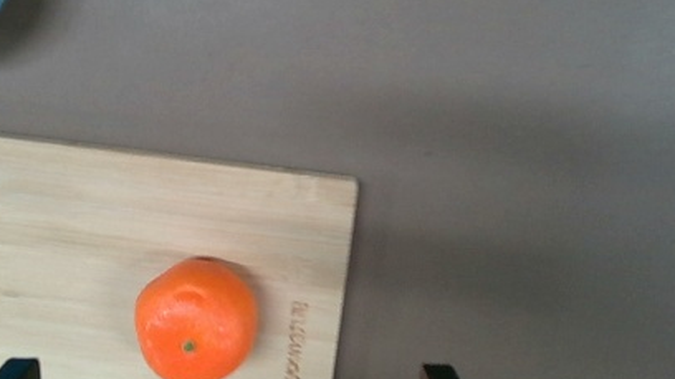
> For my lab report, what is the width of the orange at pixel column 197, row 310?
About 7.3 centimetres across.
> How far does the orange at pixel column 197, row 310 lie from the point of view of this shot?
I'd estimate 36.9 centimetres.
